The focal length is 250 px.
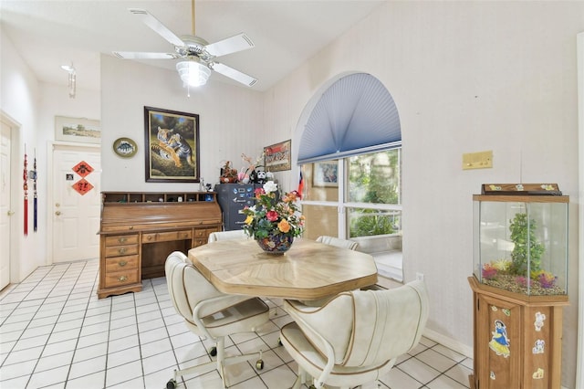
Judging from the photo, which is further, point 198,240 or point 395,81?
point 198,240

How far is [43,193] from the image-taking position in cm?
435

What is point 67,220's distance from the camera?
464 cm

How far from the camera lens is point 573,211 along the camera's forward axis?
1.51m

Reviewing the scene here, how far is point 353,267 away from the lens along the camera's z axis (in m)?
1.64

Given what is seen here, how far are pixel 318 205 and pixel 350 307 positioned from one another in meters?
2.78

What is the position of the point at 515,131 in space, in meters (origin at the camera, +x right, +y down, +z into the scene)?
(1.54, -0.43, 1.75)

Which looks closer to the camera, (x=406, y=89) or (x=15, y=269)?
(x=406, y=89)

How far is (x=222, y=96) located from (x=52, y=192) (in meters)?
3.43

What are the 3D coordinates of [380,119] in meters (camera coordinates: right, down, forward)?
(0.97, -0.82, 2.76)

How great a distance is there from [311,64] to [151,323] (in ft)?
12.3

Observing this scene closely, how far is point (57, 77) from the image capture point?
4.13 m

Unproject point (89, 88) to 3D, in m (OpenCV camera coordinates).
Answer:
(-3.64, -1.91, 4.57)

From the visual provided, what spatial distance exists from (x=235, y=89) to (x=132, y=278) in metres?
3.41

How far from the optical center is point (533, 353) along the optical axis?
1358mm

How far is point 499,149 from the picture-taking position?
182cm

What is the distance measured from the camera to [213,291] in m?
1.51

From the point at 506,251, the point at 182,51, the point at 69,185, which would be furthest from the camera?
the point at 69,185

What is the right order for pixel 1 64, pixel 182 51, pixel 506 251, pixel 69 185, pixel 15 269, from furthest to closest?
pixel 69 185
pixel 15 269
pixel 1 64
pixel 182 51
pixel 506 251

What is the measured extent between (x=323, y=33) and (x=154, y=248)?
12.6 ft

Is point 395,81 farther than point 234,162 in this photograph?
No

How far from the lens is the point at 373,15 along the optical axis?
2711 mm

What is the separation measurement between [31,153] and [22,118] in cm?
65
